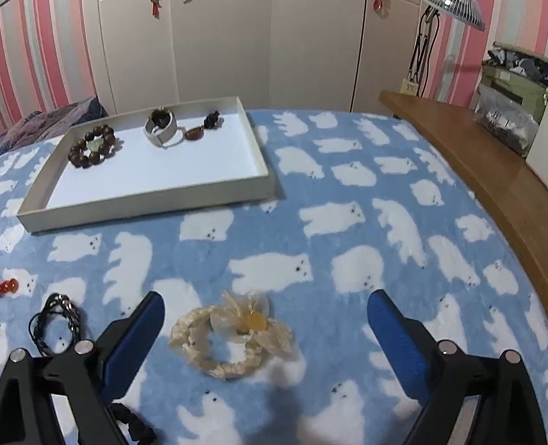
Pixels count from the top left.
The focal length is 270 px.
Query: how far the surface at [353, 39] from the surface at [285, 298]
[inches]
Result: Looks like 45.3 in.
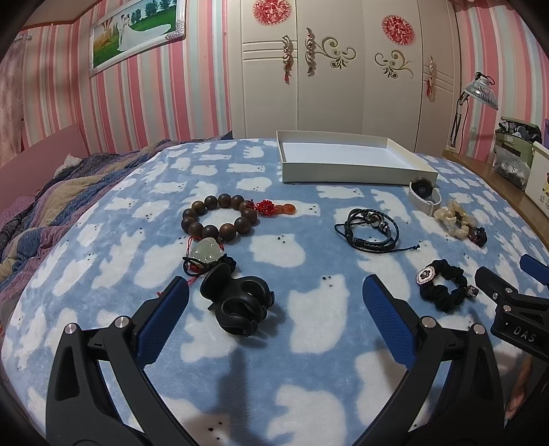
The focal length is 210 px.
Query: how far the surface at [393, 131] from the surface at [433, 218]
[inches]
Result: Looks like 43.9 in.
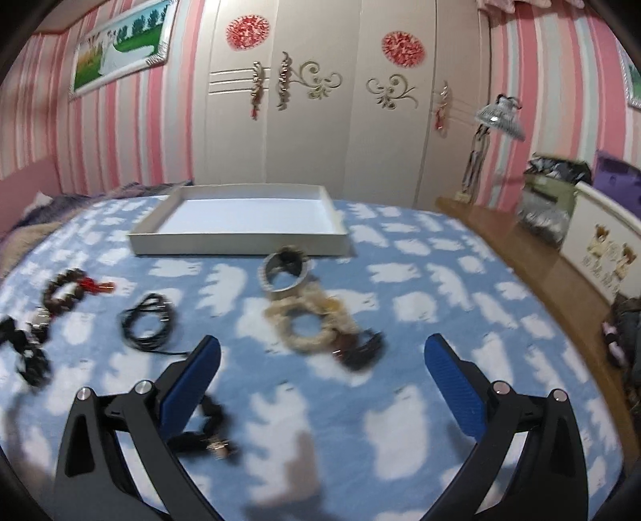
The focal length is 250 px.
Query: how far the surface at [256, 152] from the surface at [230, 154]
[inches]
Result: Looks like 5.4 in.
